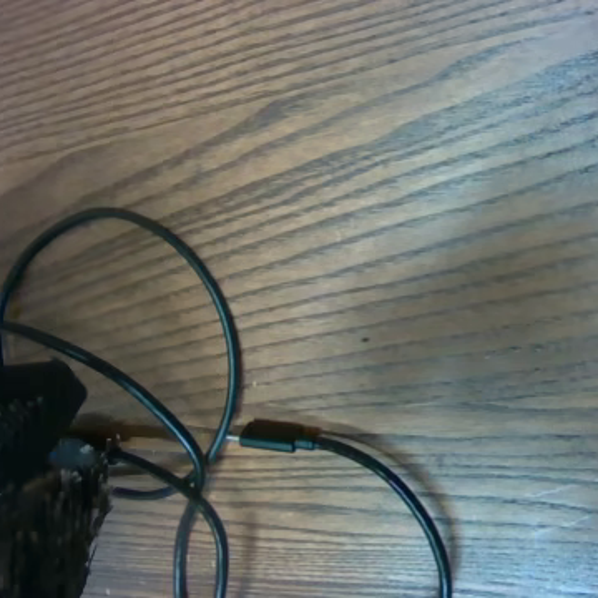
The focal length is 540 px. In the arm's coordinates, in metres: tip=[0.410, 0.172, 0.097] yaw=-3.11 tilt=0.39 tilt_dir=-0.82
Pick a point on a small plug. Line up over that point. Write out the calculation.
Small plug: at (279, 439)
Going straight down, the gripper lands at: (448, 355)
Error right in the picture ≈ -0.065 m
Error up in the picture ≈ -0.038 m
Picture right, in the arm's axes = (cos(yaw), sin(yaw)) = (cos(-3.11), sin(-3.11)) = (-1.000, -0.032)
Picture up, in the arm's axes = (-sin(yaw), cos(yaw)) = (0.032, -1.000)
Move = error right × picture right + error up × picture up = -0.065 × (-1.000, -0.032) + (-0.038) × (0.032, -1.000) = (0.064, 0.040) m
New position = tip + move = (0.410, 0.172) + (0.064, 0.040) = (0.474, 0.212) m
Length of the move = √(0.064² + 0.040²) = 0.075 m
Lined up before moving (within 0.02 m)? 0.075 ≥ 0.02, so no
